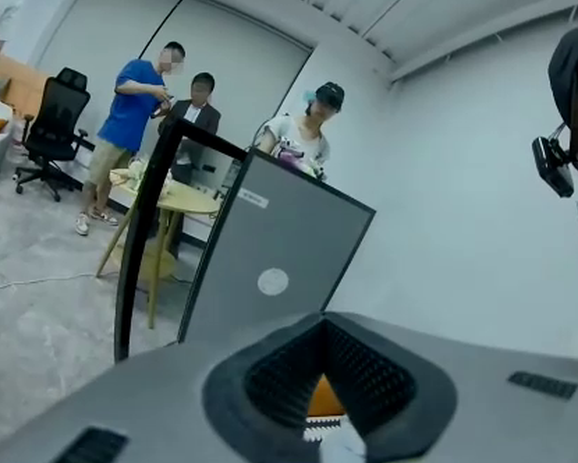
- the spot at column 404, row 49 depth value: 63 inches
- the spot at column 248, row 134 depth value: 80 inches
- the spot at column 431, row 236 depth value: 43 inches
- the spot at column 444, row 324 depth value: 33 inches
